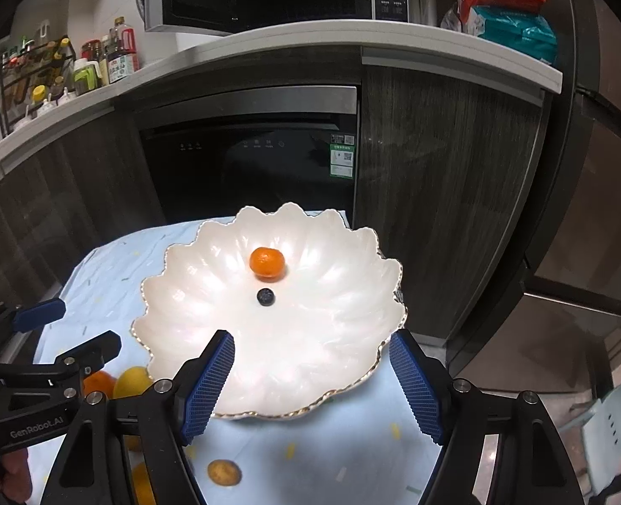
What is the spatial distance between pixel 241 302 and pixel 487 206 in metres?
0.453

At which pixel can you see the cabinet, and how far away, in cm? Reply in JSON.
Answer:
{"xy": [443, 192], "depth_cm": 42.6}

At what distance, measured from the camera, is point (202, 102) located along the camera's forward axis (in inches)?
17.95

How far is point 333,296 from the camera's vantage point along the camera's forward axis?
31.0 cm

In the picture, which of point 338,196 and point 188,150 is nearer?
point 338,196

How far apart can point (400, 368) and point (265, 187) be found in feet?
1.692

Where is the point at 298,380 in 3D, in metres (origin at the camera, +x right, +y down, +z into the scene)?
(-0.011, 0.121, 0.227)

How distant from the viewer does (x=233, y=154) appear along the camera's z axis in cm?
52.6

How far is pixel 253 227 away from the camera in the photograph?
14.23 inches

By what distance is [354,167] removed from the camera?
1.508ft

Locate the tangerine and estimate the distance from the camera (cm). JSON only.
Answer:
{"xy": [266, 262], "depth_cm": 31.8}

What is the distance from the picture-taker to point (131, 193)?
0.633 meters

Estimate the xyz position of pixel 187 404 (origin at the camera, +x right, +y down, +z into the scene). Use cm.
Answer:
(-3.9, 4.7, 6.5)

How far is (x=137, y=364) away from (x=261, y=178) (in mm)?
434

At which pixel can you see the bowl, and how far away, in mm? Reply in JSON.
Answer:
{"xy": [308, 365], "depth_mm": 242}

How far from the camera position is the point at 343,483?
0.154 metres

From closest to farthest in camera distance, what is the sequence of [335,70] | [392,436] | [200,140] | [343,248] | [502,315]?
[392,436]
[343,248]
[335,70]
[502,315]
[200,140]

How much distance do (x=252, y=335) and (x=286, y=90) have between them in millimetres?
399

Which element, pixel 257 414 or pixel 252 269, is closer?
pixel 257 414

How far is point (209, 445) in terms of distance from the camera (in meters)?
0.182
